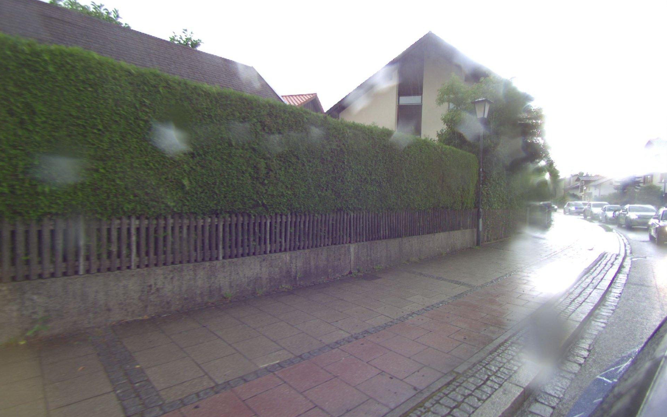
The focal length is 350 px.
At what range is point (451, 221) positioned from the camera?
29.7ft

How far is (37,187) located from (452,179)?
7.94m

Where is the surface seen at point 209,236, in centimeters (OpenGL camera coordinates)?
(-156, -34, -437)

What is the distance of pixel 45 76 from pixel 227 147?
1.83 meters

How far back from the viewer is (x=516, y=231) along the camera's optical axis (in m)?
13.5

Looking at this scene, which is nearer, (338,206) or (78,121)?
(78,121)

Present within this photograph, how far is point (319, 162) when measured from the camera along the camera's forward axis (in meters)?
5.50

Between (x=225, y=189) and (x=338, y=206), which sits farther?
(x=338, y=206)

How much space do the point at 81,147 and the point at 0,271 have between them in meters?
1.22

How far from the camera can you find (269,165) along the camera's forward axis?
4.78m

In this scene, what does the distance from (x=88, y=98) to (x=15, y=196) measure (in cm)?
106

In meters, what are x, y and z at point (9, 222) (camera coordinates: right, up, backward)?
(-2.84, -0.12, -3.01)

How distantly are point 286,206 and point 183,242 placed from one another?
5.04 feet

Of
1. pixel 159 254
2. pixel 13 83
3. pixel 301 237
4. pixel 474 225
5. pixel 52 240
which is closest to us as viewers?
pixel 13 83

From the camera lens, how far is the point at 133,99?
11.8 feet

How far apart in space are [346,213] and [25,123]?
431 centimetres

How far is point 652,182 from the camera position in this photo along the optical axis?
43.6m

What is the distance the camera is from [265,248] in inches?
192

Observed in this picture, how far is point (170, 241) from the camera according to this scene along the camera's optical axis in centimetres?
401

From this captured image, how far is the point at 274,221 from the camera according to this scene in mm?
4970

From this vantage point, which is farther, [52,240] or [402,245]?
[402,245]

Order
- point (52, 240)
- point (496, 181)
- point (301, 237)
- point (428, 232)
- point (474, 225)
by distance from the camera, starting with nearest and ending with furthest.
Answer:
point (52, 240) < point (301, 237) < point (428, 232) < point (474, 225) < point (496, 181)

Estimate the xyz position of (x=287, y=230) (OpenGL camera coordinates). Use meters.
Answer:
(-0.68, -0.31, -5.16)
